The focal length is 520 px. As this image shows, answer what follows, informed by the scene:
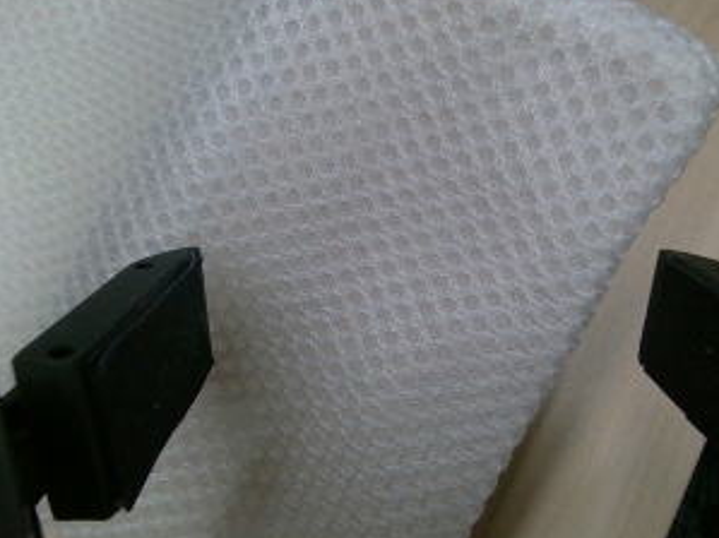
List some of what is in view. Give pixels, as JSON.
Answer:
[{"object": "mesh", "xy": [409, 226]}]

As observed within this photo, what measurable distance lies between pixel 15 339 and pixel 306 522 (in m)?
0.084

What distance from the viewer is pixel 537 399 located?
0.099 metres

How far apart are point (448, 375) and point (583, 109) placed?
0.057 meters

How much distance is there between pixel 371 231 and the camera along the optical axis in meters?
0.109

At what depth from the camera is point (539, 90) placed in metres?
0.098

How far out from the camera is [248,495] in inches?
4.19

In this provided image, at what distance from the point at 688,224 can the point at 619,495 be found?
0.239 ft

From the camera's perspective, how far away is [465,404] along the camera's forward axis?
3.96 inches

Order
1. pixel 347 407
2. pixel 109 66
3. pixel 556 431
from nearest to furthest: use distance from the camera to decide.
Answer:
1. pixel 347 407
2. pixel 556 431
3. pixel 109 66

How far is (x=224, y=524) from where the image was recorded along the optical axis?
10.7 cm

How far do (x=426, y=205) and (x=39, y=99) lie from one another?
0.384 feet

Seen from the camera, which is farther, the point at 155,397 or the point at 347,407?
the point at 347,407

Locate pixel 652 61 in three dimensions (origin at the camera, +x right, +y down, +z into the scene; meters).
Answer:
(0.053, -0.037, 0.091)

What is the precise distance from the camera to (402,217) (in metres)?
0.108

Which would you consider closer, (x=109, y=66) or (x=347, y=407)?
(x=347, y=407)

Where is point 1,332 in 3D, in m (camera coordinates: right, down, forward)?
(-0.087, 0.016, 0.131)

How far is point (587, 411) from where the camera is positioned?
0.413ft
